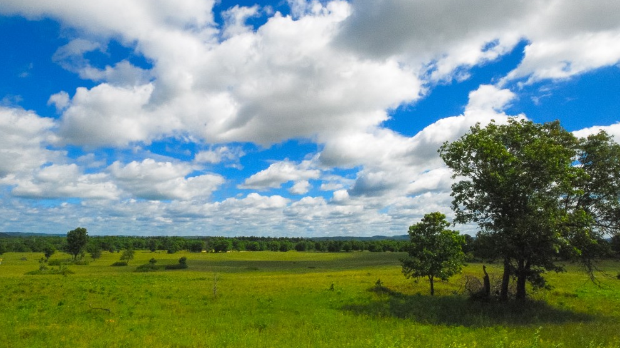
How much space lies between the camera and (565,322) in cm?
2001

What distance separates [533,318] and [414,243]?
1360cm

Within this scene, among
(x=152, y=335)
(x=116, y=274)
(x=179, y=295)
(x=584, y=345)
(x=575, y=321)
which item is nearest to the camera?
(x=584, y=345)

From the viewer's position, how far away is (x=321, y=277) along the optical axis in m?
55.5

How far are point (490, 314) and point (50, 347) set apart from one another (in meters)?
23.0

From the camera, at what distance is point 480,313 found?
2223 cm

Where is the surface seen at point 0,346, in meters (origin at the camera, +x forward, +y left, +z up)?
(13.58, 11.72, -6.55)

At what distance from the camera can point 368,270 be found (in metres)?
71.1

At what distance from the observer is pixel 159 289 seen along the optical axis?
125 feet

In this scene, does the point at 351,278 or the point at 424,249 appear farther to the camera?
the point at 351,278

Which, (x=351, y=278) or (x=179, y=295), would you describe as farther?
(x=351, y=278)

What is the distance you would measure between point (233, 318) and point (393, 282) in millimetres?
28171

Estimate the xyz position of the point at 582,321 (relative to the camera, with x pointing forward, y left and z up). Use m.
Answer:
(20.60, -15.39, -8.36)

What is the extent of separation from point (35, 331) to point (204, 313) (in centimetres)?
893

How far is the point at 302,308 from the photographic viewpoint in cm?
2531

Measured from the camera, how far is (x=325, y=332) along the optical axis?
17252mm

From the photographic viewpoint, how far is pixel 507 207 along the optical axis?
23.4m

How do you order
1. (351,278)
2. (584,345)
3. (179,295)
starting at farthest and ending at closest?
1. (351,278)
2. (179,295)
3. (584,345)

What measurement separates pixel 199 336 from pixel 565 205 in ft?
77.3

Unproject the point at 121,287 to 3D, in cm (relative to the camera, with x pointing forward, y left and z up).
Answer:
(3921, 2050, -1244)

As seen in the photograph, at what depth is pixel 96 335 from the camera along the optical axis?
1612 cm

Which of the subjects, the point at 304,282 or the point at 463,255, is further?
the point at 304,282

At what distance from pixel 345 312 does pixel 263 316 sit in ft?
17.7
